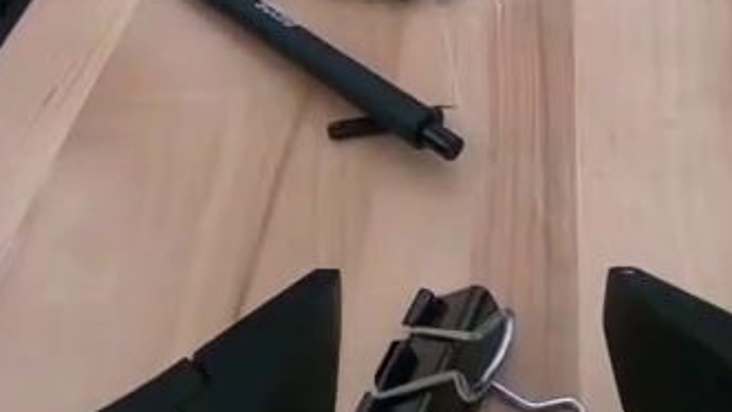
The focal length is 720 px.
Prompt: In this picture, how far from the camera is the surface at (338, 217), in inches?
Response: About 6.6 inches.

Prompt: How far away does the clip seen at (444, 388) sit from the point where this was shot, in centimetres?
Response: About 12.6 centimetres.

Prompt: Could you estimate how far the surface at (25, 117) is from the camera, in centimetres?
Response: About 21.1 centimetres.

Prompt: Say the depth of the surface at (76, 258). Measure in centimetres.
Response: About 17.6 centimetres.

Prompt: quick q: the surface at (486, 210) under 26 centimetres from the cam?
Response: Yes.

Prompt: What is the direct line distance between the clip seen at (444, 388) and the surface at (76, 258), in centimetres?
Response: About 9.9 centimetres.

